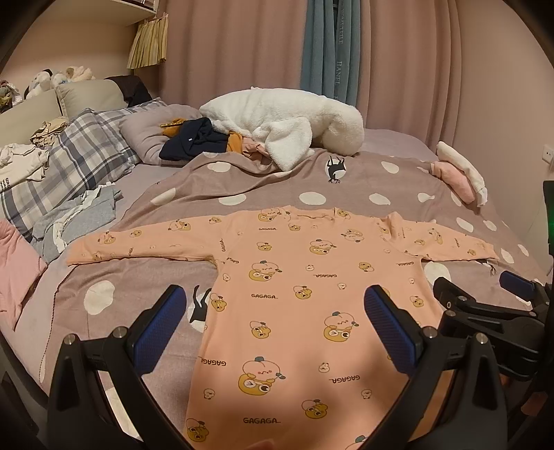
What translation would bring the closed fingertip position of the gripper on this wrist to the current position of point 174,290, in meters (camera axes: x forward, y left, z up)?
(-0.033, 0.053, 0.001)

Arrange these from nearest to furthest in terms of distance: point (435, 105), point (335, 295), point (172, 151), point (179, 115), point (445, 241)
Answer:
point (335, 295) → point (445, 241) → point (172, 151) → point (179, 115) → point (435, 105)

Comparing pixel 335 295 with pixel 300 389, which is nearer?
pixel 300 389

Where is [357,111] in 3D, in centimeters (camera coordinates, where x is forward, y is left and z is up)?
(56.5, -25.1, 35.9)

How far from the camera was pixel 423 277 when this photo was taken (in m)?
0.28

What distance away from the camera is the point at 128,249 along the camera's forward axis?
303 mm

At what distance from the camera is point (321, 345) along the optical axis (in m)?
0.21

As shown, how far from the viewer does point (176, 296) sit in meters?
0.10

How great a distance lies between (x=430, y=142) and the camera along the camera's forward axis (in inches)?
48.02

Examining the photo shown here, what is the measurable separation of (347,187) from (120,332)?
0.60m

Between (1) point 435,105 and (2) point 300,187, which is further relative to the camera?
(1) point 435,105

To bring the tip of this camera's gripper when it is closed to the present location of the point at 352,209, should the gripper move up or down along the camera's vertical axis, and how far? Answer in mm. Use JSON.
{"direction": "up", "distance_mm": 75}

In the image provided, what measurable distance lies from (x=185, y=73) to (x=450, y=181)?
1.61 metres

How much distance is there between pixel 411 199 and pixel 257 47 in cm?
125.2

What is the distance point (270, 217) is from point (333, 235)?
0.13m

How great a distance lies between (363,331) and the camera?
0.722 feet

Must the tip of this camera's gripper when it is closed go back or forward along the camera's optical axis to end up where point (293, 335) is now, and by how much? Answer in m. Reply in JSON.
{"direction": "forward", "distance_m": 0.087}

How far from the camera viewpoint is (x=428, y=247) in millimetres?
360

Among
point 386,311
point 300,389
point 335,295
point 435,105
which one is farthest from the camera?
point 435,105

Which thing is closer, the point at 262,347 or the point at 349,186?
the point at 262,347

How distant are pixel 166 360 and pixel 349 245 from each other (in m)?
0.34

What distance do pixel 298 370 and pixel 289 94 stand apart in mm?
697

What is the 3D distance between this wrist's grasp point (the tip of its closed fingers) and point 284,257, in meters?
0.20

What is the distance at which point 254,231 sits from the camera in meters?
0.39

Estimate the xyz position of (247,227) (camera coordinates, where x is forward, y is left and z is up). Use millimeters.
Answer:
(396, 57, -3)

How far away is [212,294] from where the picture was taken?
9.78 inches

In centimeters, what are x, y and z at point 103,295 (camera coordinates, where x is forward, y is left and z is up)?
(22.6, 26.1, -10.3)
